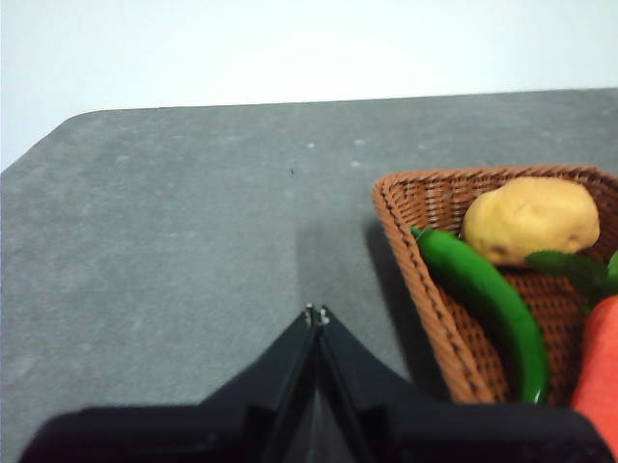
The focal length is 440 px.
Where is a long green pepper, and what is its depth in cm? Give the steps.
Location: (466, 275)
Endpoints: (437, 230), (548, 387)
Apparent span = √((548 − 437)² + (387 − 230)²) = 192 px
Physical span ≈ 12.5 cm
Depth = focal length × physical span ÷ apparent span = 440 × 12.5 ÷ 192 = 28.6 cm
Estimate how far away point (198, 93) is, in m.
0.725
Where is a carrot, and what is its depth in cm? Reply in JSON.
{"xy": [595, 397], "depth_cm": 20.8}
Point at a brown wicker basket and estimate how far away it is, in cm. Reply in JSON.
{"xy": [426, 198], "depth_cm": 35.8}
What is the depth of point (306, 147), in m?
0.575
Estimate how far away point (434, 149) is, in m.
0.563
